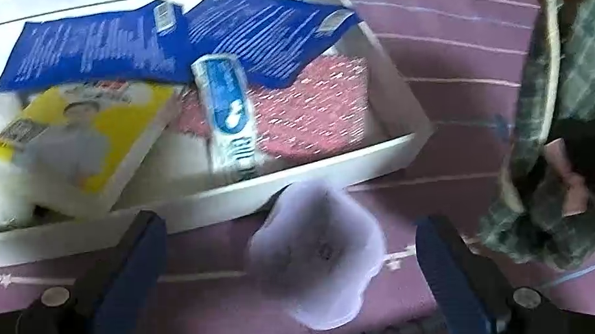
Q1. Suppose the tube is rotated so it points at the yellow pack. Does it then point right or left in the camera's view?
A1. left

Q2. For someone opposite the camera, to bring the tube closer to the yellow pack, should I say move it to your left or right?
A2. right

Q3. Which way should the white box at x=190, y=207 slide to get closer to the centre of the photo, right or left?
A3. right

